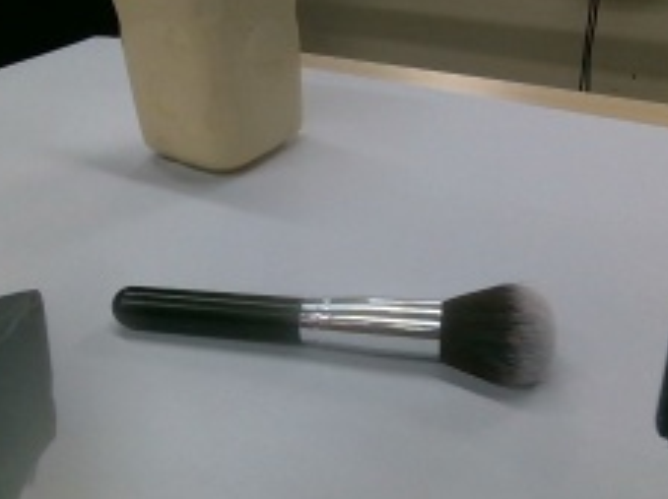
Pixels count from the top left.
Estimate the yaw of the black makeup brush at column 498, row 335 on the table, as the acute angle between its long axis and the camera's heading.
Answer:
75 degrees
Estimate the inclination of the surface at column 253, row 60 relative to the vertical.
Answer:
0 degrees
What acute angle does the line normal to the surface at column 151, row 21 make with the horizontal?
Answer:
3 degrees
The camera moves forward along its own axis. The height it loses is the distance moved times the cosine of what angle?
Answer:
58 degrees
